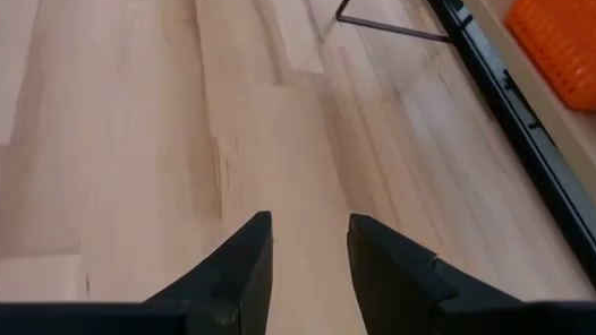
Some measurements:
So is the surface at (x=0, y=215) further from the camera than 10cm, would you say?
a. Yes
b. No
a.
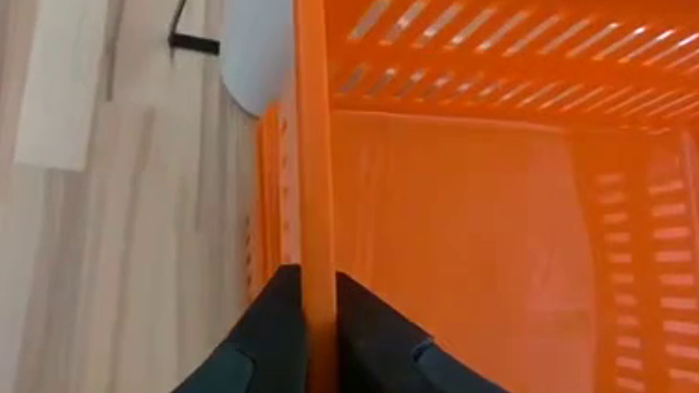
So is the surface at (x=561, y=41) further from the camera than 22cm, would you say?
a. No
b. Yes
a.
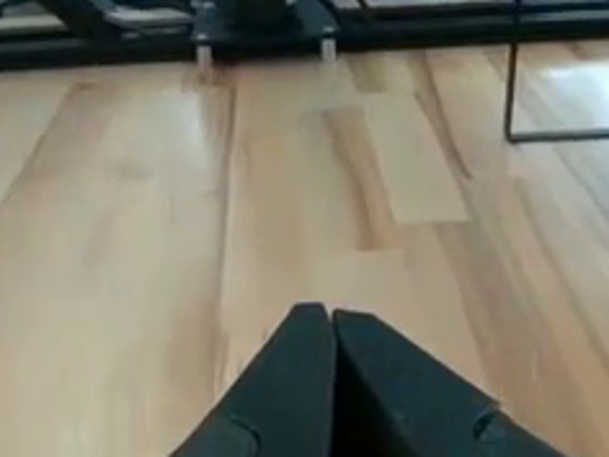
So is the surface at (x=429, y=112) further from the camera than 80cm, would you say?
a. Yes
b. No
b.
